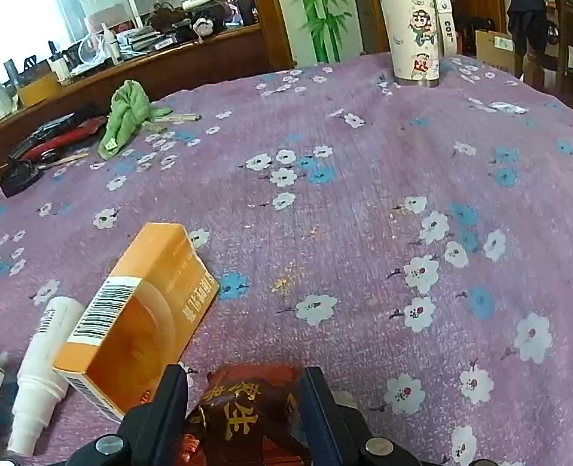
What's the camera's distance to the red-brown foil snack wrapper seen at (247, 421)? No need to be exact.
Answer: 10 cm
What's the distance to the surface at (181, 191) from the camera position? No need to be exact.
Answer: 32 cm
Give me the range from the camera to the surface at (21, 310). No need to be exact.
Answer: 23 cm
